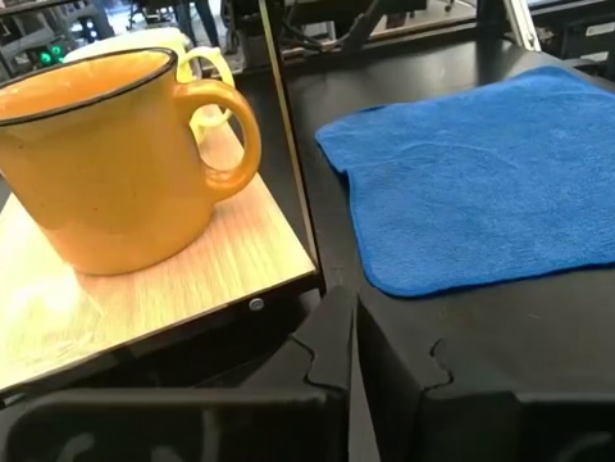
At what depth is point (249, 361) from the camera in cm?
22.7

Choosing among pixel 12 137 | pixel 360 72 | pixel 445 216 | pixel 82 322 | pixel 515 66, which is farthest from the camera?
pixel 360 72

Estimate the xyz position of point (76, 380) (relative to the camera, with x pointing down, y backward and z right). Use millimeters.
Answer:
(69, -191, -106)

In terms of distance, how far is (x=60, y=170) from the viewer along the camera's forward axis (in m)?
0.188

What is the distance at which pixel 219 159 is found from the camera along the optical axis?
0.311 meters

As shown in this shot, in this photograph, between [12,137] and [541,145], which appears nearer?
[12,137]

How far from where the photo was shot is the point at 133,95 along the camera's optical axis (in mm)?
187

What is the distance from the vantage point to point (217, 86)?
22.2 cm

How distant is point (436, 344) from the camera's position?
0.072 metres

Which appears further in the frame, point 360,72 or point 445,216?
point 360,72

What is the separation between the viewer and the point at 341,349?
0.070 metres

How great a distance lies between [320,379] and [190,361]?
17.2 cm

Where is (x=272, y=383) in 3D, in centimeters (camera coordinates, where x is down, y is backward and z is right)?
(2.2, -5.9, -0.5)

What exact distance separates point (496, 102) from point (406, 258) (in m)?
0.250

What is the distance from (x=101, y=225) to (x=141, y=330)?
5.7cm

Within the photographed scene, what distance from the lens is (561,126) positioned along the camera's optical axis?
35.7 cm

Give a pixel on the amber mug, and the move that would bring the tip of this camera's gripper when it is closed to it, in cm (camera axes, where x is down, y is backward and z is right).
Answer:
[106, 153], offset (-5.6, -8.2, -10.4)

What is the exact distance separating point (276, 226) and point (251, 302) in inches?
2.14
